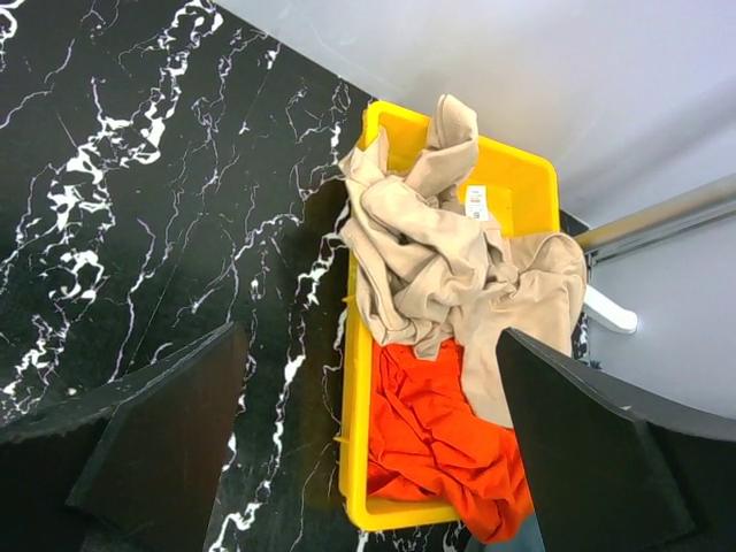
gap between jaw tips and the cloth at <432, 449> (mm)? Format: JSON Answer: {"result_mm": 275}
